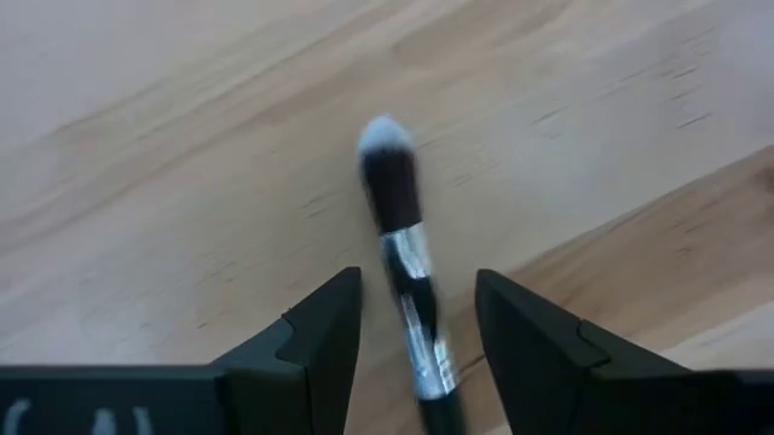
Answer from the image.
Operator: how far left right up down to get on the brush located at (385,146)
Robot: Left by 1.1 cm; up by 3.9 cm.
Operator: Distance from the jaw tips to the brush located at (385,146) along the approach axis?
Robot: ~0.7 cm.
